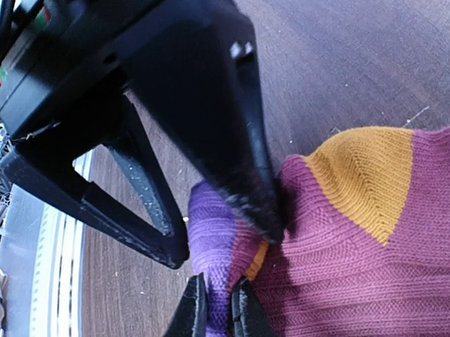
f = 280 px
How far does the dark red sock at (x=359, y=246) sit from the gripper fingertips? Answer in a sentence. The dark red sock at (x=359, y=246) sits 51mm from the gripper's fingertips.
